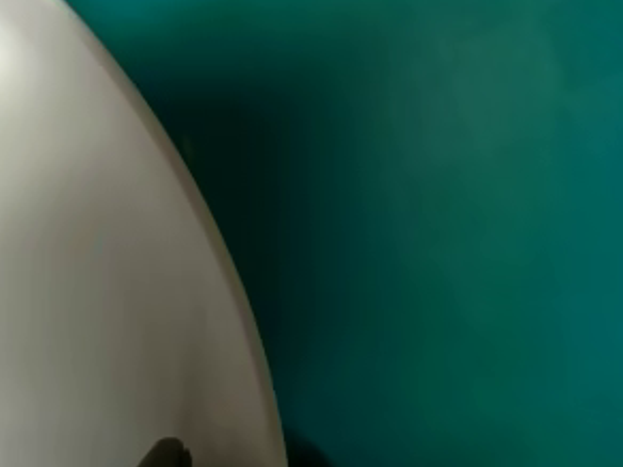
the spot at pixel (609, 459) distance from lens	106 mm
the spot at pixel (82, 376) → the spot at pixel (304, 288) length	34 mm
the spot at pixel (434, 429) depth from viewpoint	104 mm
range to the spot at pixel (280, 62)	98 mm
3D dist the spot at pixel (39, 43) to the spot at pixel (203, 365)	50 mm
